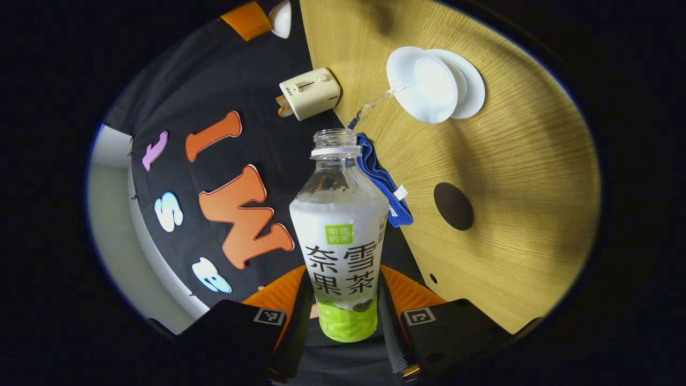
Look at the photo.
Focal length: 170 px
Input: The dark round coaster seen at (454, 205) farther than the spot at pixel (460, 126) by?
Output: Roughly 0.094 m
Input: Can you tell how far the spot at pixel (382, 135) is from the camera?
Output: Roughly 0.373 m
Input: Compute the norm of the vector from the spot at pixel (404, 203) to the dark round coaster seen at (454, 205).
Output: Roughly 0.211 m
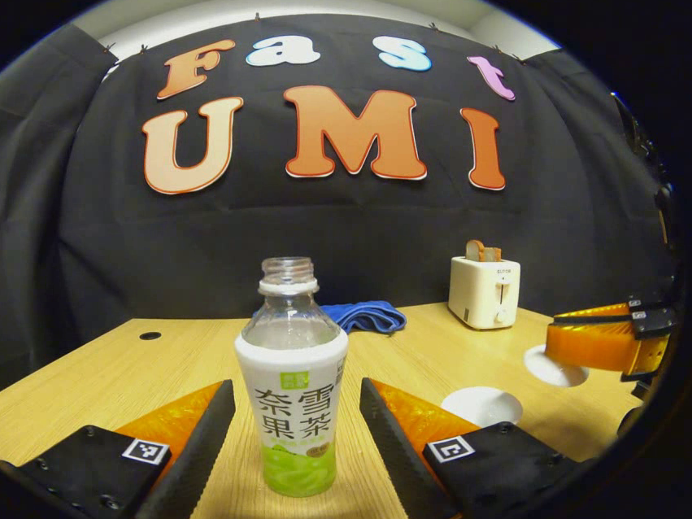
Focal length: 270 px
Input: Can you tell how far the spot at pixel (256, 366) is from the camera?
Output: Roughly 0.102 m
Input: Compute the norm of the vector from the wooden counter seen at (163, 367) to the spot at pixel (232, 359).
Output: Roughly 0.125 m
